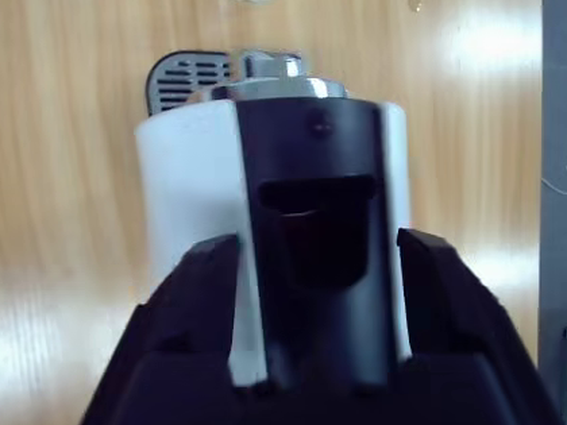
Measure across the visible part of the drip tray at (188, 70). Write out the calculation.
Physical size ≈ 6.2 cm
Edge pixels: (146, 93), (225, 54)
Apparent size = sqrt((225 - 146)^2 + (93 - 54)^2) = 88 px
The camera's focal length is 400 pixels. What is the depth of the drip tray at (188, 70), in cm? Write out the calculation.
Distance = focal length * physical size / apparent size = 400 * 6.2 / 88 = 28.2 cm
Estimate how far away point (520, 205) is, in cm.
45.2
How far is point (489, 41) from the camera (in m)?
0.41
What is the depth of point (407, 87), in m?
0.38
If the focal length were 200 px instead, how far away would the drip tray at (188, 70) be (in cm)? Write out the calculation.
Distance = focal length * physical size / apparent size = 200 * 6.2 / 88 = 14.1 cm
